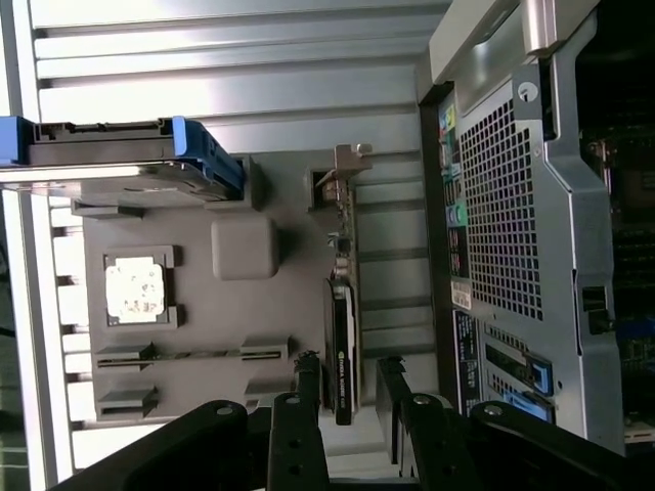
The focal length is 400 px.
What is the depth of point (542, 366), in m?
0.187
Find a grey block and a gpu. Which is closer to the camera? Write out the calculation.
Grey block: pixel (246, 246), depth: about 18.2 cm
Gpu: pixel (343, 349), depth: about 24.9 cm
Compare the depths: 18.2 < 24.9
Closer to the camera: grey block
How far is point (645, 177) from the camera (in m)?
0.313
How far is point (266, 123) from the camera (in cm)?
32.5
